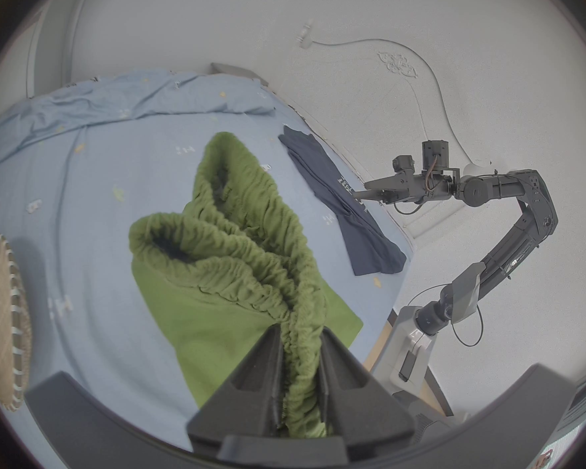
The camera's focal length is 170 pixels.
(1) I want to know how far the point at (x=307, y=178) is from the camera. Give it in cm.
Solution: 57.2 cm
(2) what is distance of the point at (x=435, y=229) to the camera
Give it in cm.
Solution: 65.2 cm
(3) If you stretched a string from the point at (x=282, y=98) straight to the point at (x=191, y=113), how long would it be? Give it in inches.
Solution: 31.2 in
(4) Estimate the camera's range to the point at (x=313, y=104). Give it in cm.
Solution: 88.3 cm
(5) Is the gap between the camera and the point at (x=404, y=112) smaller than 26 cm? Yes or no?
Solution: no
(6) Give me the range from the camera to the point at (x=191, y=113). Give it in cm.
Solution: 48.7 cm
